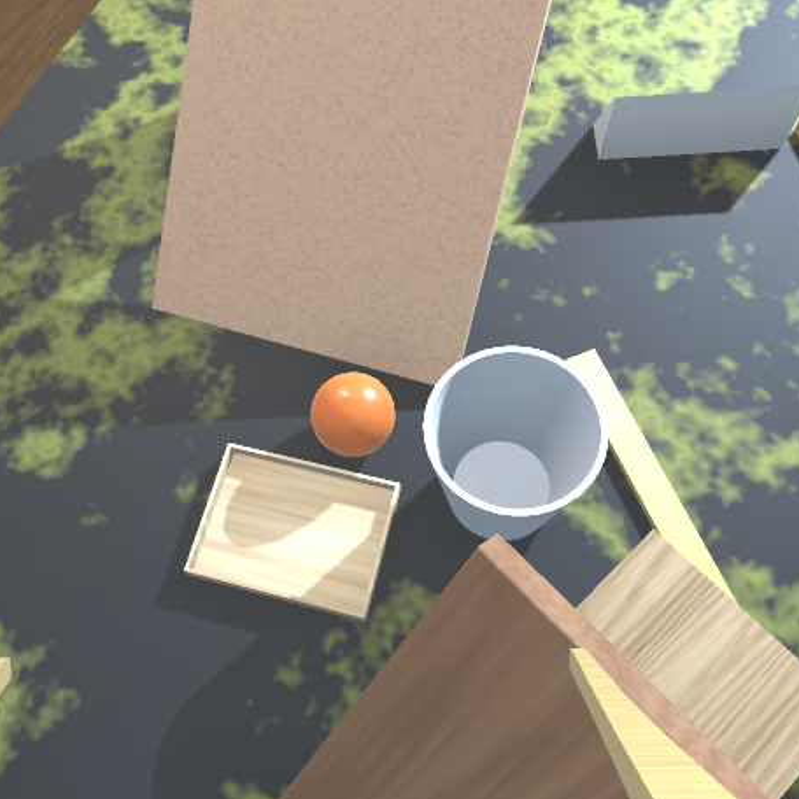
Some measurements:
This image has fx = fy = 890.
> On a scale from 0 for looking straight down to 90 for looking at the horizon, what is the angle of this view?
24°
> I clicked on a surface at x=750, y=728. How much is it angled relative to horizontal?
0°
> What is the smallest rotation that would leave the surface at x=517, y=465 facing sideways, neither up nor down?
90°
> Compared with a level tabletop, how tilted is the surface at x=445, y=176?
40°
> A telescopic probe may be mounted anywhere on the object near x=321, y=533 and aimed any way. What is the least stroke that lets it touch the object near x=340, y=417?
0.7 centimetres
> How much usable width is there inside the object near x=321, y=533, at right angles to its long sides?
6.5 centimetres
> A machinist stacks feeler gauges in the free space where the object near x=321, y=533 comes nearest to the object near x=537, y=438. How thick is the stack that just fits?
2.2 centimetres
